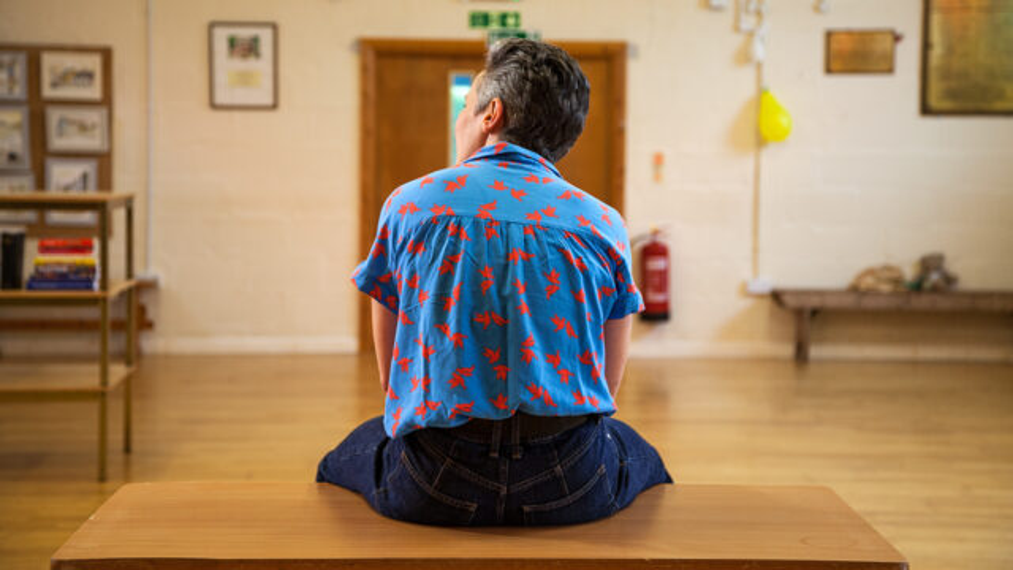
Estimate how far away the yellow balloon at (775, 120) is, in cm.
605.5
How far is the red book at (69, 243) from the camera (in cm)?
339.1
